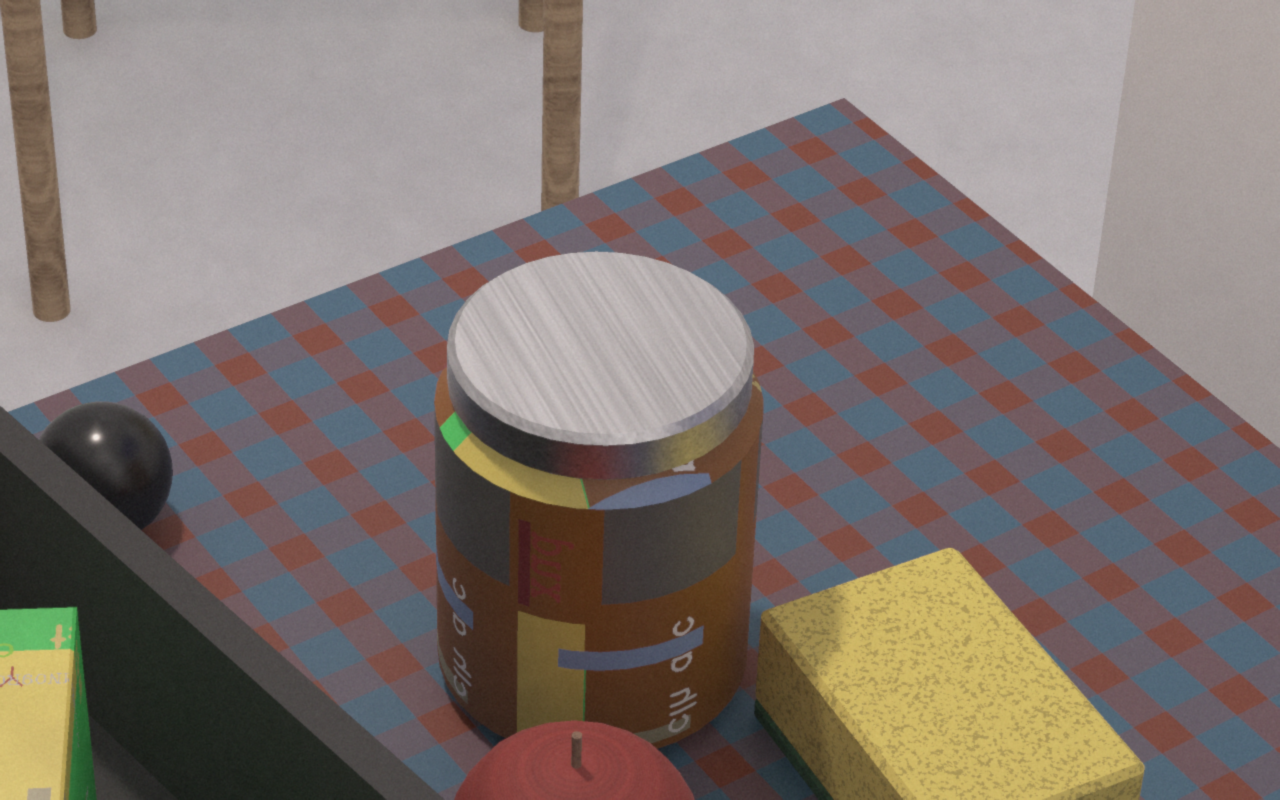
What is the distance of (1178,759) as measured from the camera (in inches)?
35.94

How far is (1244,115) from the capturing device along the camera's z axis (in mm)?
1201

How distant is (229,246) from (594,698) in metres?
1.774

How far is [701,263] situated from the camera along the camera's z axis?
3.530 ft

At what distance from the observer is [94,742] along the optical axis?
0.902 meters

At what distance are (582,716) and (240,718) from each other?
99 millimetres

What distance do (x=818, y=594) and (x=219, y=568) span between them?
17.6cm

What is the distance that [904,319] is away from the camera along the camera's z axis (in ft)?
3.468

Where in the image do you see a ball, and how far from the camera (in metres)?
(115, 456), 0.942 metres

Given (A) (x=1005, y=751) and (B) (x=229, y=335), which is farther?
(B) (x=229, y=335)

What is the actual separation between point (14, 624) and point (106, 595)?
0.068 meters

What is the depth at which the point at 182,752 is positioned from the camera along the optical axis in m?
0.872

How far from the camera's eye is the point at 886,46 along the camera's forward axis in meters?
2.861

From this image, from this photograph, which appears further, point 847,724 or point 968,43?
point 968,43

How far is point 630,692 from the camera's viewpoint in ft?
2.903

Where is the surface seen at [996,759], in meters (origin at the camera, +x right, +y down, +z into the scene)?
(0.090, 0.090, 0.857)

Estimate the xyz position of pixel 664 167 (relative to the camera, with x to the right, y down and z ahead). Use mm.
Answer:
(8, -76, 1116)

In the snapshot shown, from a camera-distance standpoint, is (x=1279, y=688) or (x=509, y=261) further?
(x=509, y=261)
